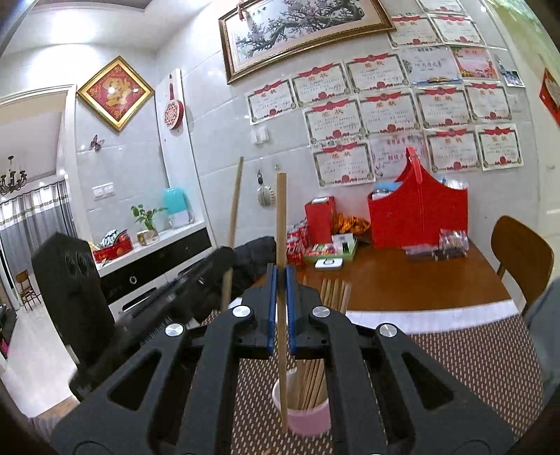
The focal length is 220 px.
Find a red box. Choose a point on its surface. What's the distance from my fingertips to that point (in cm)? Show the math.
Where the fingertips would meet: at (282, 275), depth ~ 12.9 cm
Red box: at (319, 214), depth ~ 92.7 cm
Ahead = object depth - fingertip depth = 92.7 - 12.9 = 79.8 cm
Right of the fingertips ~ 16.6 cm
Down from the fingertips ~ -4.5 cm
Distance = sqrt(ahead**2 + right**2 + down**2) = sqrt(79.8**2 + 16.6**2 + (-4.5)**2) = 81.6 cm
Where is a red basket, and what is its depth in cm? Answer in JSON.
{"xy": [409, 217], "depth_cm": 69.2}
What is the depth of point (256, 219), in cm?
126.5
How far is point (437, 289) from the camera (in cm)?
44.6
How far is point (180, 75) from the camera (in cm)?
122.9
